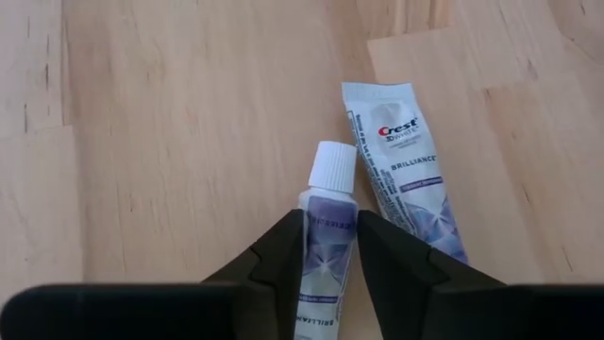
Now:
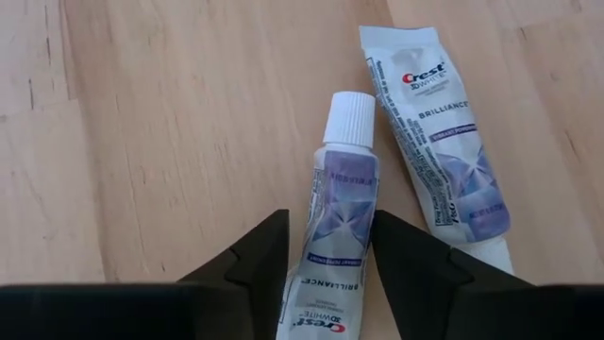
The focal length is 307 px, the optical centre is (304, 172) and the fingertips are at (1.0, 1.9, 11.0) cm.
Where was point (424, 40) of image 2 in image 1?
[401, 95]
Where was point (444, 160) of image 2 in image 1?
[411, 209]
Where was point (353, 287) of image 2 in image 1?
[329, 323]
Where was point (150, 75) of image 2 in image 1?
[145, 107]
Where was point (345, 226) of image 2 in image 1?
[324, 266]
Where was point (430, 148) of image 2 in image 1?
[400, 198]
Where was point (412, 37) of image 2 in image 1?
[391, 92]
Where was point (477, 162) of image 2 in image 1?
[440, 213]
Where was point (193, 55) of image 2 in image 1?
[189, 91]
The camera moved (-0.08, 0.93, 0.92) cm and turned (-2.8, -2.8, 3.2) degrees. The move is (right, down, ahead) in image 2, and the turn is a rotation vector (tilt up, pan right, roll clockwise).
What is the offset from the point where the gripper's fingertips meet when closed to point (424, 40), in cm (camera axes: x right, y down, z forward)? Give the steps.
Same point in image 1: (401, 95)
Lens distortion: small
Corrected for the turn = (401, 95) rotated by (2.8, 2.8, -3.2) degrees = (414, 71)
Parallax in y = 71 − 40 = 31 px
Pixels from centre = 71 − 172 = -101 px
Depth = (focal length × move down − pixels from centre × move ahead) ÷ parallax = (307 × 0.93 − (-101) × 0.92) ÷ 31 = (285.51 − (-92.92)) ÷ 31 = 378.43 ÷ 31 = 12.2 cm
Right of the camera = (x − centre x) × depth ÷ focal length = (424 − 304) × 12.2 ÷ 307 = 4.8 cm
Down from the camera = (y − centre y) × depth ÷ focal length = (40 − 172) × 12.2 ÷ 307 = -5.2 cm
From the fingertips = (right, down, depth) − fingertips = (4.8, -5.2, 12.2) − (1.0, 1.9, 11.0) = (3.8, -7.1, 1.2) cm
Between the fingers? no
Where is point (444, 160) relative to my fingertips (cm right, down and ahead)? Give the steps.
Same point in image 1: (411, 209)
Lens distortion: small
Corrected for the turn = (411, 209) rotated by (2.8, 2.8, -3.2) degrees = (429, 188)
Parallax in y = 188 − 160 = 28 px
Pixels from centre = 188 − 172 = 16 px
Depth = (focal length × move down − pixels from centre × move ahead) ÷ parallax = (307 × 0.93 − 16 × 0.92) ÷ 28 = (285.51 − 14.72) ÷ 28 = 270.79 ÷ 28 = 9.7 cm
Right of the camera = (x − centre x) × depth ÷ focal length = (444 − 304) × 9.7 ÷ 307 = 4.4 cm
Down from the camera = (y − centre y) × depth ÷ focal length = (160 − 172) × 9.7 ÷ 307 = -0.4 cm
From the fingertips = (right, down, depth) − fingertips = (4.4, -0.4, 9.7) − (1.0, 1.9, 11.0) = (3.4, -2.3, -1.3) cm
Between the fingers? no
